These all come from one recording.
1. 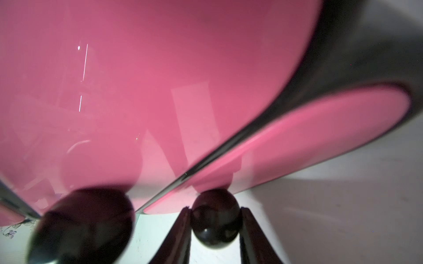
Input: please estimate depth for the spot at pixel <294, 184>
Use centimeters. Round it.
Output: 9 cm
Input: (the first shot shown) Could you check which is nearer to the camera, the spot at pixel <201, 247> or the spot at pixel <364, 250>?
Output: the spot at pixel <364, 250>
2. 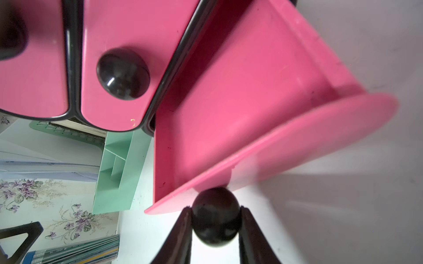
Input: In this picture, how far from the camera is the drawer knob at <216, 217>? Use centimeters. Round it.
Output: 8 cm
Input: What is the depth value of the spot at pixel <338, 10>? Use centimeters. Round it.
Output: 8 cm
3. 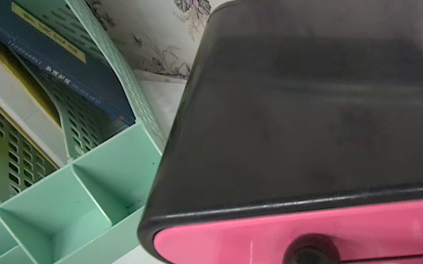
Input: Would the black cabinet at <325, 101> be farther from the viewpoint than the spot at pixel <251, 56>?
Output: no
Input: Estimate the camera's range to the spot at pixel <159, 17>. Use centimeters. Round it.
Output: 59 cm
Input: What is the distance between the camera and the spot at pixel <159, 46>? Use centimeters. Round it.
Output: 64 cm
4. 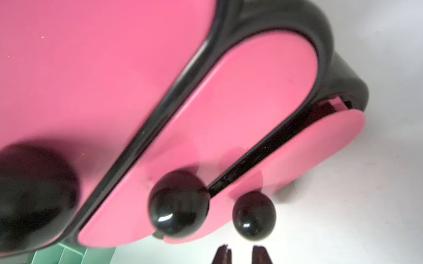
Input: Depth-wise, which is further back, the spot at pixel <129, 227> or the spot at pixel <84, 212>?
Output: the spot at pixel <129, 227>
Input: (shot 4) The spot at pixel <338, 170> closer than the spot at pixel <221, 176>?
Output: no
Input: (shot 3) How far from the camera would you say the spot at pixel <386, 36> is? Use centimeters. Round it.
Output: 19 cm
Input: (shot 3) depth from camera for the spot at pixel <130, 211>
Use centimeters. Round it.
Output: 44 cm
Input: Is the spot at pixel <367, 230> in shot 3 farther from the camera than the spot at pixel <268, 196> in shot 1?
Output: yes
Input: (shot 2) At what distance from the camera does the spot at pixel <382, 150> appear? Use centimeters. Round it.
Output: 7 cm
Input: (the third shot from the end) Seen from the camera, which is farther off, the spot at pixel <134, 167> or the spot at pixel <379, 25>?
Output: the spot at pixel <134, 167>
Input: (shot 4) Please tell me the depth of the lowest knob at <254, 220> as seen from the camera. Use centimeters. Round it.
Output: 12 cm
